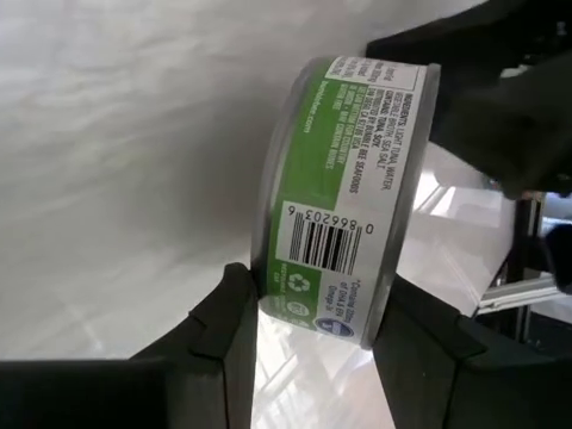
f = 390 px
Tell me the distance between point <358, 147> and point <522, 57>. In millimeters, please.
149
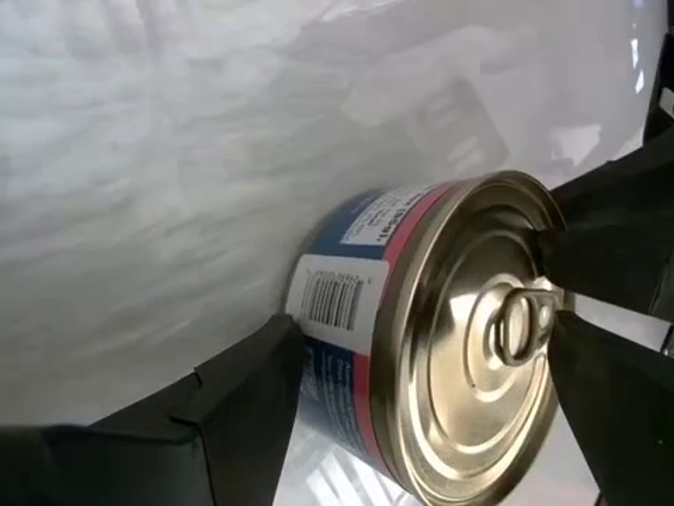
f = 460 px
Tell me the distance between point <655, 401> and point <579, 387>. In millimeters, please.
22
